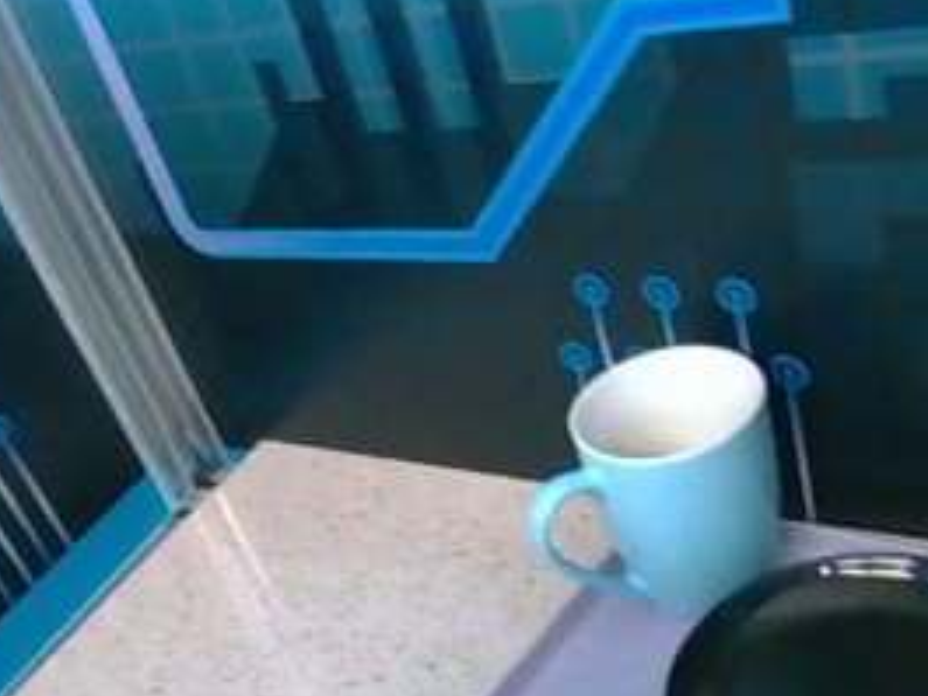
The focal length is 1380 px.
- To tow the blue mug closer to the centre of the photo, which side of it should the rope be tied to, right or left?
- Left.
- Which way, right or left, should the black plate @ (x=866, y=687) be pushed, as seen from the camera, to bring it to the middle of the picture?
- Left.
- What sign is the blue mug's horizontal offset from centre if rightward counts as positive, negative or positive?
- Positive.
